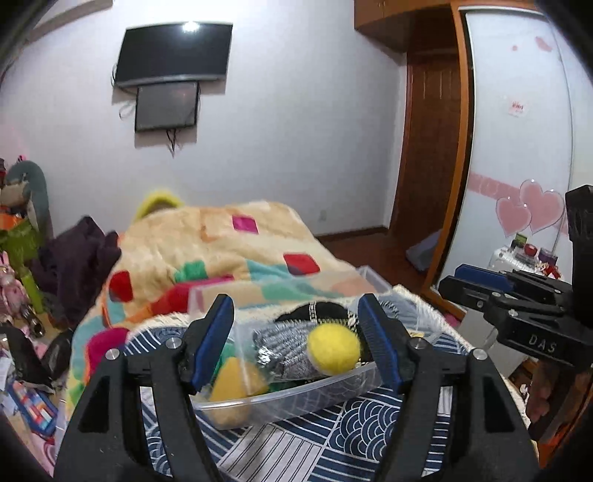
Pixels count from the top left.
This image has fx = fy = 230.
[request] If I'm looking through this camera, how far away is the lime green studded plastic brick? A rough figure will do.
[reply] I can't see the lime green studded plastic brick here.
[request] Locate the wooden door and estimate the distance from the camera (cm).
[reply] (x=426, y=156), 174 centimeters
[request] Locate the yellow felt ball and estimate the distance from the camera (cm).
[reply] (x=334, y=352), 16 centimeters
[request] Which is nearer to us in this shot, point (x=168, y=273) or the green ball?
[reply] I don't see any green ball in this image.
